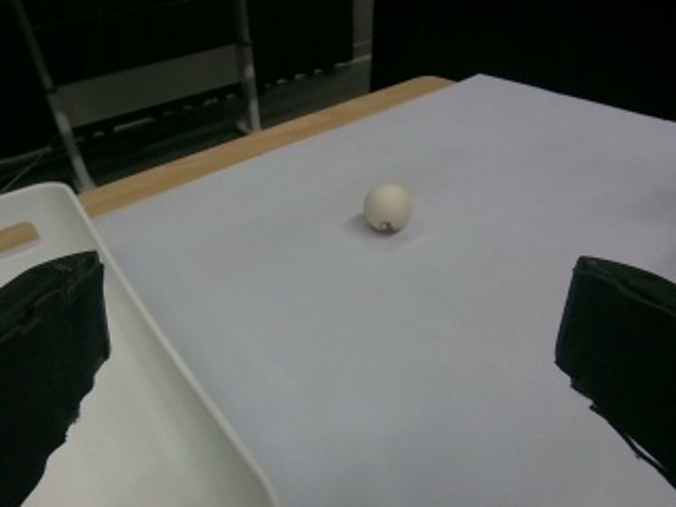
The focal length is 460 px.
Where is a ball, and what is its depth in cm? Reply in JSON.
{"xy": [387, 203], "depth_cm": 37.5}
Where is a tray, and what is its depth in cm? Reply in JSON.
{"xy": [153, 451], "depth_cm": 24.9}
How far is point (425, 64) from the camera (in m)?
1.04
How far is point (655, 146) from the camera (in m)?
0.48
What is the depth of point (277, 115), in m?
2.30
